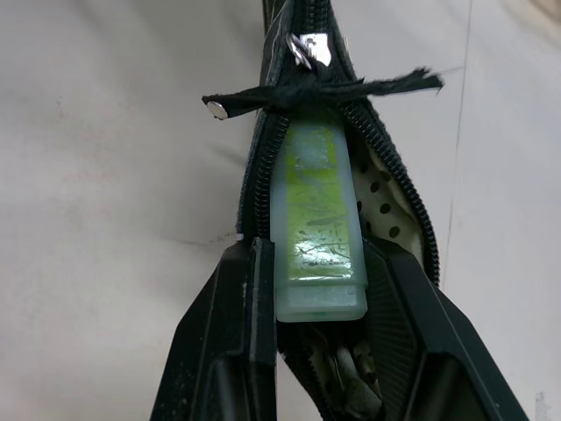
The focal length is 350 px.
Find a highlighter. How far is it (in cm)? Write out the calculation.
Location: (317, 220)
Opposite edges: (270, 220), (358, 214)
Span in pixels = sqrt((358 - 270)^2 + (220 - 214)^2) = 88 px
Physical span: about 2.3 cm
Distance from the camera = focal length * physical span / span in pixels = 350 * 2.3 / 88 = 9.1 cm
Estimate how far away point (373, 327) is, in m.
0.08
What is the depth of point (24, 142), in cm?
15.6
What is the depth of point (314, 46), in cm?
9.6
